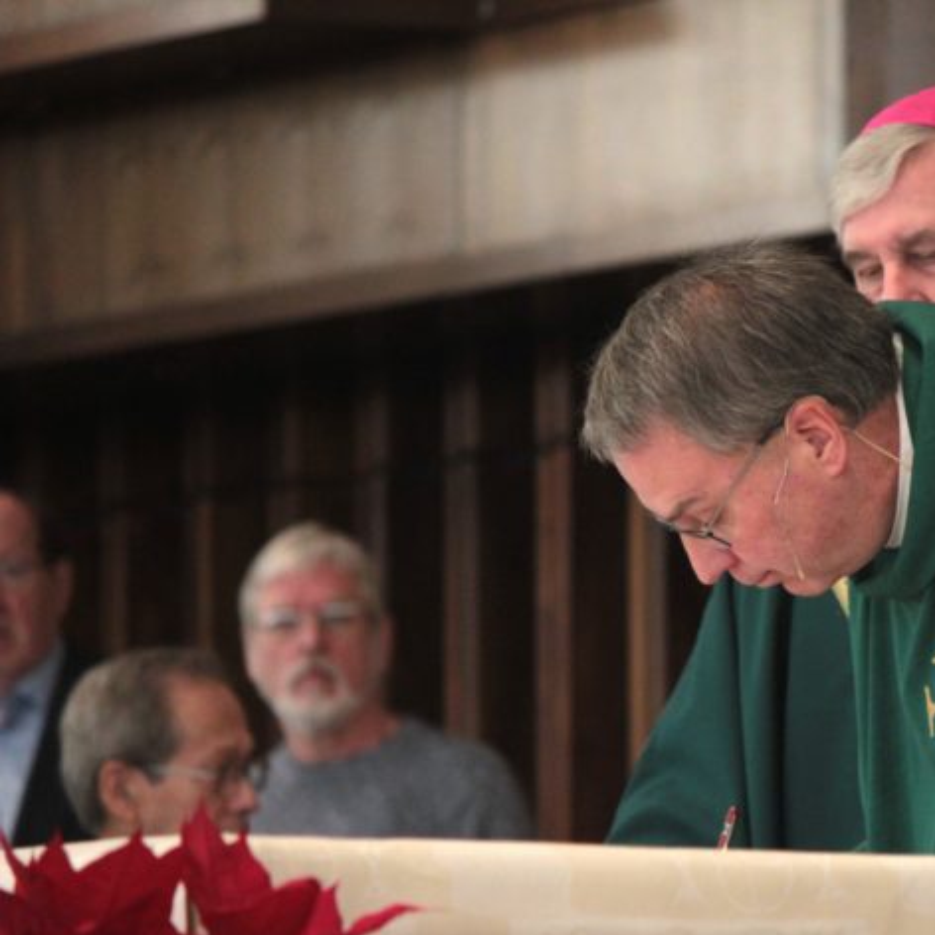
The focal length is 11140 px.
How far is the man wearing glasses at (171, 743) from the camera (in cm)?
936.6
